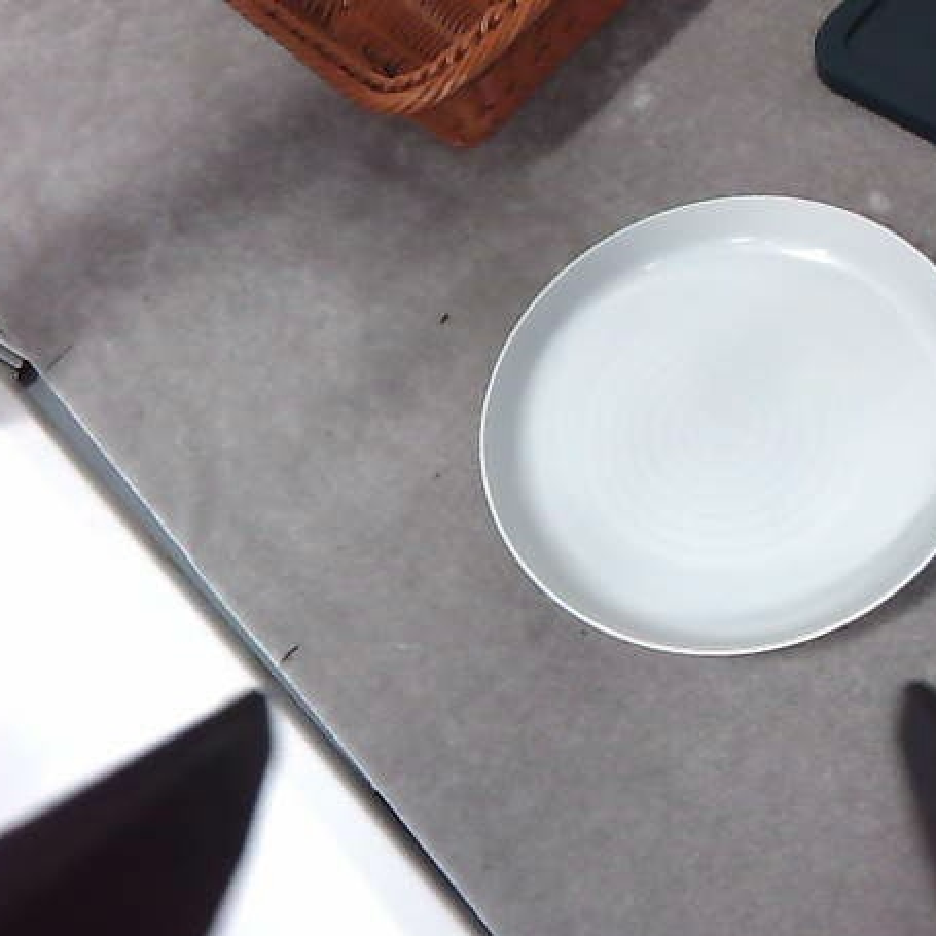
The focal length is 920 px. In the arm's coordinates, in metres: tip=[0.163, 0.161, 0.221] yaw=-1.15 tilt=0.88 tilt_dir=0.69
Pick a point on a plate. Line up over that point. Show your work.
Plate: at (737, 422)
Where the gripper would land: (778, 860)
Offset right in the image ≈ -0.001 m
Offset up in the image ≈ 0.153 m
Image right, in the arm's axes = (cos(yaw), sin(yaw)) = (cos(-1.15), sin(-1.15)) = (0.408, -0.913)
Image up, in the arm's axes = (-sin(yaw), cos(yaw)) = (0.913, 0.408)
Move = offset right × image right + offset up × image up = -0.001 × (0.408, -0.913) + 0.153 × (0.913, 0.408) = (0.139, 0.063) m
New position = tip + move = (0.163, 0.161) + (0.139, 0.063) = (0.302, 0.224) m
Distance to move = √(0.139² + 0.063²) = 0.153 m
Lined up before moving (within 0.02 m)? 0.153 ≥ 0.02, so no
